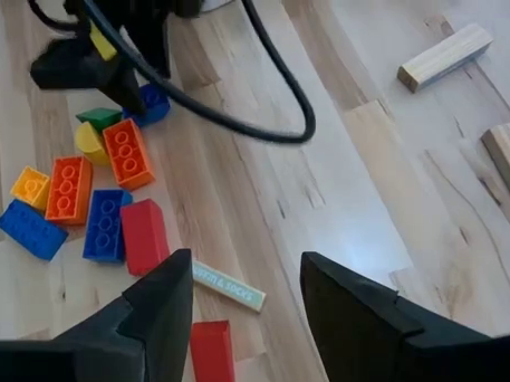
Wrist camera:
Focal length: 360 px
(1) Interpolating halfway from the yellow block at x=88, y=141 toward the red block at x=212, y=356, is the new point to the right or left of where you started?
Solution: Right
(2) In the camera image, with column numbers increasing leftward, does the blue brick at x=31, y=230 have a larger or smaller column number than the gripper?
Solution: Larger
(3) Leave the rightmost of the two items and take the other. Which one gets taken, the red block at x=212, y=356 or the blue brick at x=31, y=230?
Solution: The blue brick
